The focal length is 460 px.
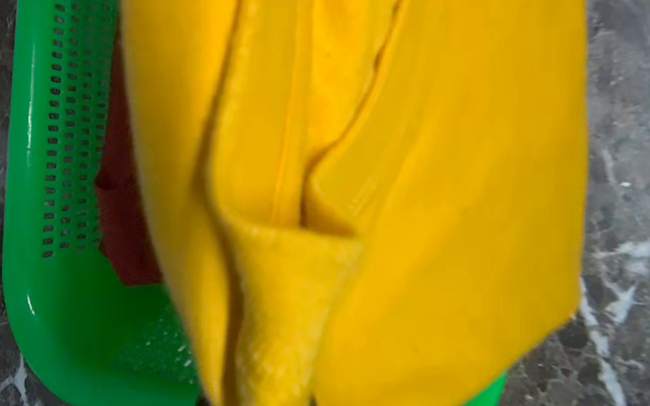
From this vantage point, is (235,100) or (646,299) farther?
(646,299)

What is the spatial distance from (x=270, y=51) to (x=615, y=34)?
0.270 metres

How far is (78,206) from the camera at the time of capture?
0.288 m

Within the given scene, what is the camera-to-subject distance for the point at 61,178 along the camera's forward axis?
276 millimetres

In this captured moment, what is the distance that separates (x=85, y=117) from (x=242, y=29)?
0.882 feet

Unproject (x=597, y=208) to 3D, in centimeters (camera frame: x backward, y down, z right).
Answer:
(-28.0, 0.0, 14.5)

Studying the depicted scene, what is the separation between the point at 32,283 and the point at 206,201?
24.8cm

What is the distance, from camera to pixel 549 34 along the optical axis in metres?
0.209

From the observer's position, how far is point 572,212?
0.230 m

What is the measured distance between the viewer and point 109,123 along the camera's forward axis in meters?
0.303

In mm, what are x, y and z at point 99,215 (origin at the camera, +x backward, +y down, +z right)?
(-297, 8, -151)

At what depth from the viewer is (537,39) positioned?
0.205 meters

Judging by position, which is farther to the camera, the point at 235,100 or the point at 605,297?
the point at 605,297

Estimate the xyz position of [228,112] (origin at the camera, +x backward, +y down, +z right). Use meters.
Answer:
(-0.068, -0.013, -0.015)

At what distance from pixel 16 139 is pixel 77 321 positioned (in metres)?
0.109

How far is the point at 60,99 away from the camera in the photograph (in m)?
0.271

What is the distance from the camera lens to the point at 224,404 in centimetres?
7.3

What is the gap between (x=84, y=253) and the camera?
29.2 cm

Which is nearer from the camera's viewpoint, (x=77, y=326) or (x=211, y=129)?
(x=211, y=129)

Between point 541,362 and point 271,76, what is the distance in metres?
0.270

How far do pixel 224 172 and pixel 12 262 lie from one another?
0.847 feet
